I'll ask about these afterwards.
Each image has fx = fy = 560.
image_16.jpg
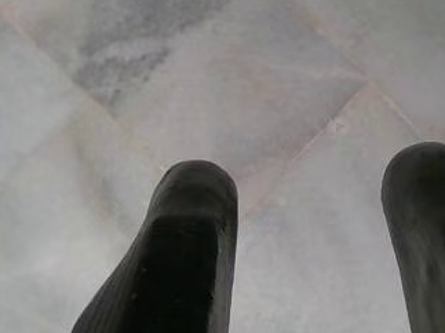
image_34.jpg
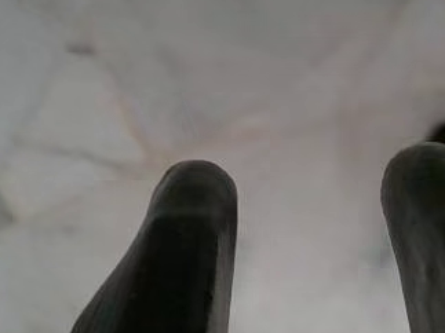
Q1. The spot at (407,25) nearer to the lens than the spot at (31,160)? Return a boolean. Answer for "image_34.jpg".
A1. true

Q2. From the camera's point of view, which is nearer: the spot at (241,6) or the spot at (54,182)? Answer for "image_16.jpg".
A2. the spot at (241,6)

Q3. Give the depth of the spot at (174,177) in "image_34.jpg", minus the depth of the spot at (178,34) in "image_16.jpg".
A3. -22.4 in

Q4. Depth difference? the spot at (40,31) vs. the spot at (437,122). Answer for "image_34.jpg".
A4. about 3.7 in

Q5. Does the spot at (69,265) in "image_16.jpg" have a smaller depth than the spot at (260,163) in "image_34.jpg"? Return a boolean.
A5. false

